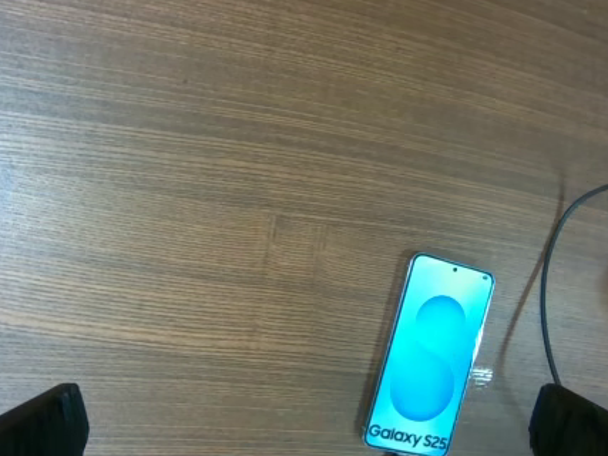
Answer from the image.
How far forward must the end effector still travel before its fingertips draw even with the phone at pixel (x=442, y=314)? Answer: 214 millimeters.
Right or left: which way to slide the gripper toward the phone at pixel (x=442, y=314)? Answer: Right.
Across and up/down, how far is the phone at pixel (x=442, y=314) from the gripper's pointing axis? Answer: Right 95 millimeters; down 124 millimeters.
